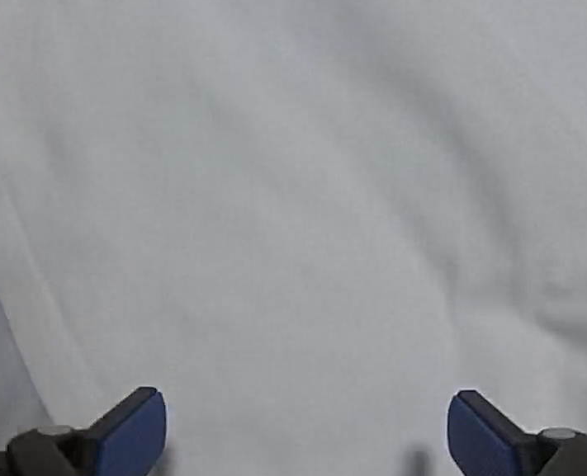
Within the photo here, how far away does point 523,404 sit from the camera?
0.196 m

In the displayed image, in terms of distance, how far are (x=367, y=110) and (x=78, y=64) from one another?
0.120 metres

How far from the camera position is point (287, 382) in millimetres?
196

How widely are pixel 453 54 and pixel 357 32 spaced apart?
0.041 m

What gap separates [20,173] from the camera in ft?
0.725

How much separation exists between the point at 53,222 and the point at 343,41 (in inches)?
5.30

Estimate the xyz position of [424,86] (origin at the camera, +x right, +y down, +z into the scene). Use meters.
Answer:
(0.052, -0.061, 0.239)

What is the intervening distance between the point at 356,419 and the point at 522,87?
153 mm

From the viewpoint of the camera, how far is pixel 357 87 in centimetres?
23.7

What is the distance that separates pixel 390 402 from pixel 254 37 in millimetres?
152

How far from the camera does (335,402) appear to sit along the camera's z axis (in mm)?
194

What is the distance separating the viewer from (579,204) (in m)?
0.224

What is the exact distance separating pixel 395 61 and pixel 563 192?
0.280ft

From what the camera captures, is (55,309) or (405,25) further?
(405,25)

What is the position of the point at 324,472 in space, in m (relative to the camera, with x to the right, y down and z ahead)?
(0.010, 0.074, 0.186)

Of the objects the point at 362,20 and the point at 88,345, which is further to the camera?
the point at 362,20

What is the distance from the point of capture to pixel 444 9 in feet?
0.831

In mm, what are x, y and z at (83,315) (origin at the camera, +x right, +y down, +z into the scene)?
(-72, 26, 202)

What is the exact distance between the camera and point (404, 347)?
0.662ft

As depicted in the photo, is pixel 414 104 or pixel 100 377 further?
pixel 414 104

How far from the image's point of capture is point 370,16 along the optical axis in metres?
0.250
